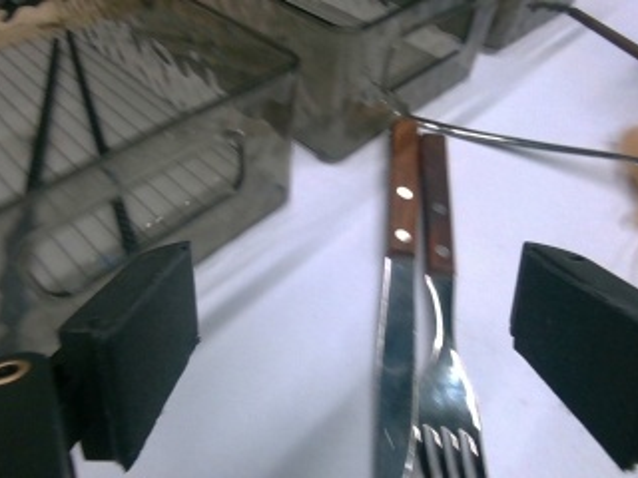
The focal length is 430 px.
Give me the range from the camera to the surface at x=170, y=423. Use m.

Around 0.154 m.

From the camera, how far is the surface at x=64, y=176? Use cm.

12.0 cm, roughly.

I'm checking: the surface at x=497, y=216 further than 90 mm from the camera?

Yep

